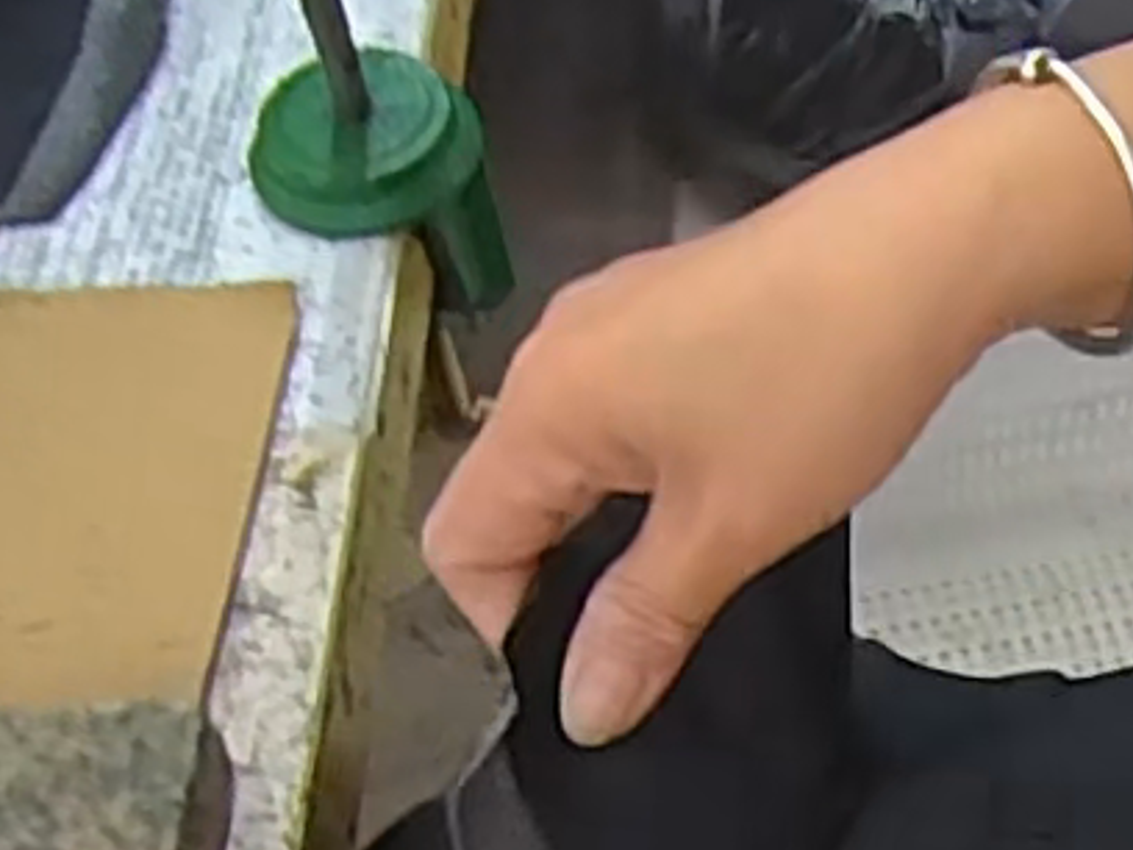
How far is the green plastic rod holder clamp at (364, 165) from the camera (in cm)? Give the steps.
Endpoints: (249, 143), (512, 271)
Real size ≈ 8.4 cm
Size in pixels = √((512 − 249)² + (271 − 143)²) = 292 px
Focal length ≈ 1580 px
Distance = focal length × real size ÷ size in pixels = 1580 × 8.4 ÷ 292 = 45.5 cm
